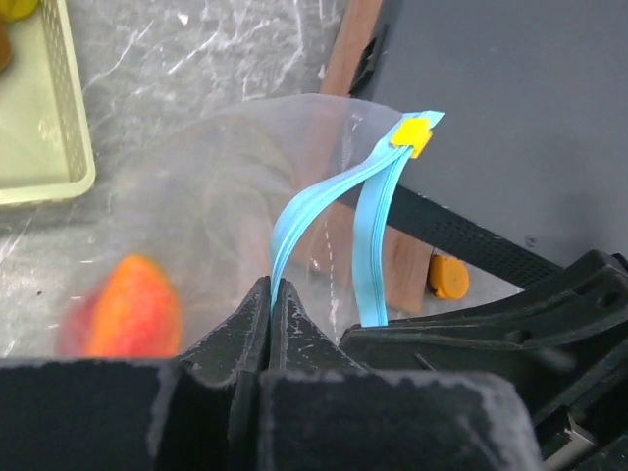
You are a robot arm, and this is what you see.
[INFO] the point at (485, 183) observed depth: 20 cm
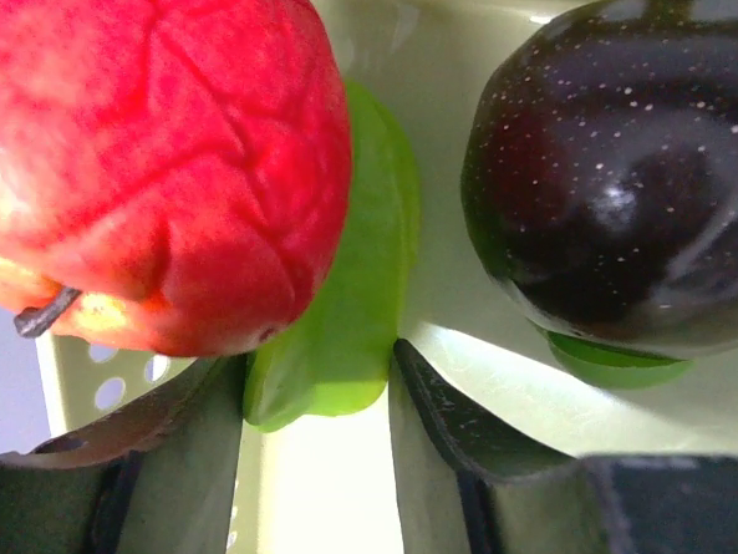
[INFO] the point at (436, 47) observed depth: 14 cm
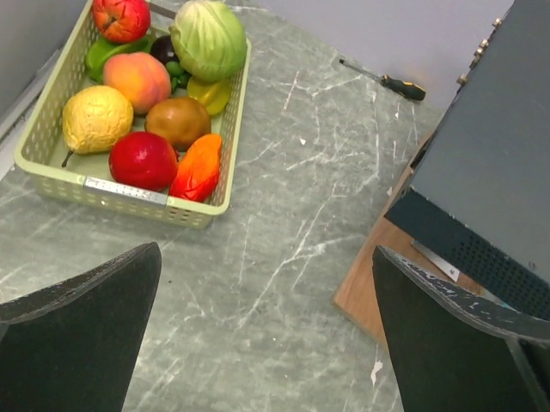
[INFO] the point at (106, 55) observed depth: 47 cm
